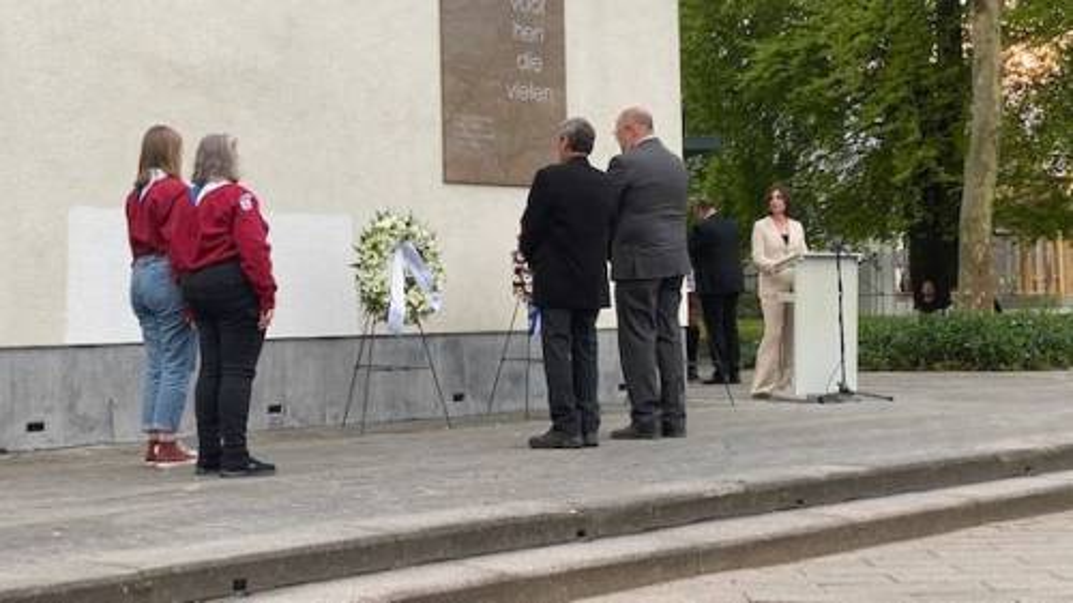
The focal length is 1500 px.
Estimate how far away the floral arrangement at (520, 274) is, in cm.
1142.2
